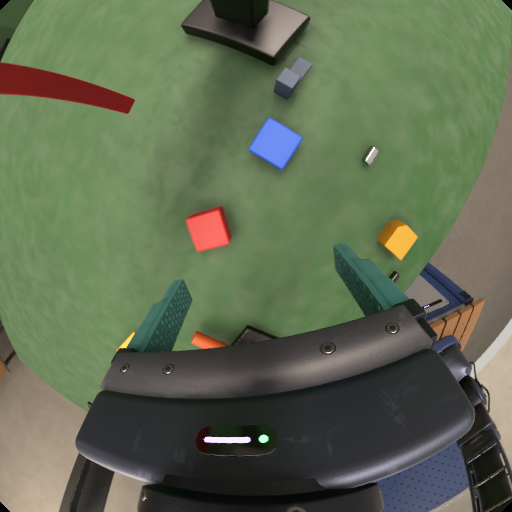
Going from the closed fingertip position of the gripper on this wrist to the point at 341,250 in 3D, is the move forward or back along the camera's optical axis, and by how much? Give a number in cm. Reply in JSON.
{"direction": "back", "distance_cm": 2.0}

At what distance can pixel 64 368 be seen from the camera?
560mm

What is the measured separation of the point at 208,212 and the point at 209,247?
49mm

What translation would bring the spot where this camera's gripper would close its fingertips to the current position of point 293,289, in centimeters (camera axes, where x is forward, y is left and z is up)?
(20.1, -6.1, -4.3)

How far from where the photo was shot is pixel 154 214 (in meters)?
0.300

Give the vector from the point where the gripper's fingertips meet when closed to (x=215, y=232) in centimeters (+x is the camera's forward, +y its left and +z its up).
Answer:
(12.9, 5.6, 4.5)

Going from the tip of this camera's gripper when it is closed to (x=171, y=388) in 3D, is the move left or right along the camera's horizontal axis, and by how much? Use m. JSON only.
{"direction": "left", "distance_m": 0.027}

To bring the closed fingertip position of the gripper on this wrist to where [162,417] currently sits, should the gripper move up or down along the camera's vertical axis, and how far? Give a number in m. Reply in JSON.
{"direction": "down", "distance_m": 0.029}

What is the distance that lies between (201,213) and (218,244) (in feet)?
0.159

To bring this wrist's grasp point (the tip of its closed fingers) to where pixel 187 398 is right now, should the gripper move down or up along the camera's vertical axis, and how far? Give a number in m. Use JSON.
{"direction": "down", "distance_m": 0.027}

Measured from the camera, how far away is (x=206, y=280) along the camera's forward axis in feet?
1.140

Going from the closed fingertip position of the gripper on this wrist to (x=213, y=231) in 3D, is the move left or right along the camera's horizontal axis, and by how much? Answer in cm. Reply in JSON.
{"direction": "left", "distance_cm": 5.9}

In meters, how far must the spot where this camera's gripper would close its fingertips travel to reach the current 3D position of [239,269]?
0.188

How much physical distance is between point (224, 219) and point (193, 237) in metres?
0.049

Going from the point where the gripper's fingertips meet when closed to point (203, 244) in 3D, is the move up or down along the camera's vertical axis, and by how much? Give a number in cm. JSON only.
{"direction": "up", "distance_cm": 2.9}

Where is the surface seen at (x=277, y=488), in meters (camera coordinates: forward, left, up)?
(0.021, -0.004, -0.041)

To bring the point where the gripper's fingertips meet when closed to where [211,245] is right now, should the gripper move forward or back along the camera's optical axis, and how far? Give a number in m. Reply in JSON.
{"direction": "forward", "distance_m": 0.137}

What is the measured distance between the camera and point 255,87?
0.734ft

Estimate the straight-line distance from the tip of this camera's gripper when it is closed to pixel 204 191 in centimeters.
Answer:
18.6

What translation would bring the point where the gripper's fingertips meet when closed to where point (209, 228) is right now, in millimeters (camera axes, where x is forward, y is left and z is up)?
(126, 64, 50)
